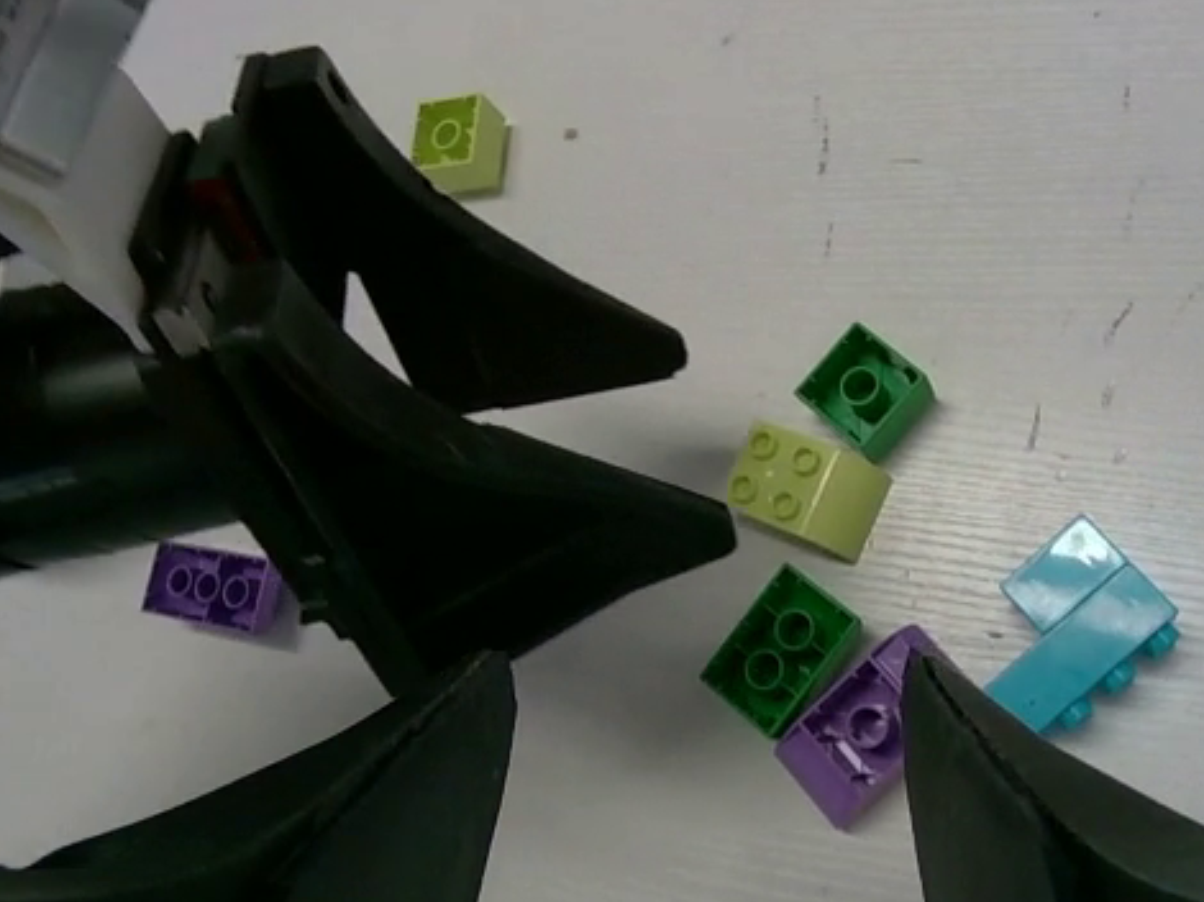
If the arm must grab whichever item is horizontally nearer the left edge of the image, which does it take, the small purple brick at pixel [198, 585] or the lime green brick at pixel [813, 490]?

The small purple brick.

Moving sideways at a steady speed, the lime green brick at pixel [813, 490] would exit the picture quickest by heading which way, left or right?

Right.

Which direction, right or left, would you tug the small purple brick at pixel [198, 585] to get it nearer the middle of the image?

Right.

